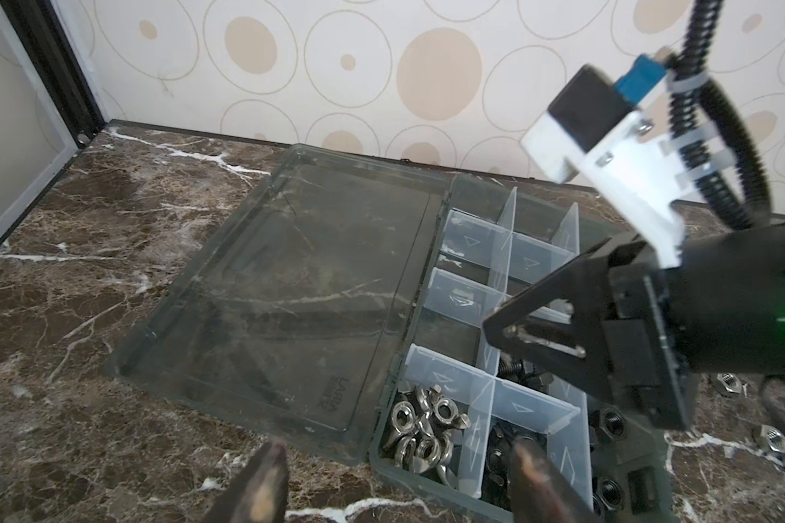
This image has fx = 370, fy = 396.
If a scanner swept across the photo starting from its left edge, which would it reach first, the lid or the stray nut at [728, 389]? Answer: the lid
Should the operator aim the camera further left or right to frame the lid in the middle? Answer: left
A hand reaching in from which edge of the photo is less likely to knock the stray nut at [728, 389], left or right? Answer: left
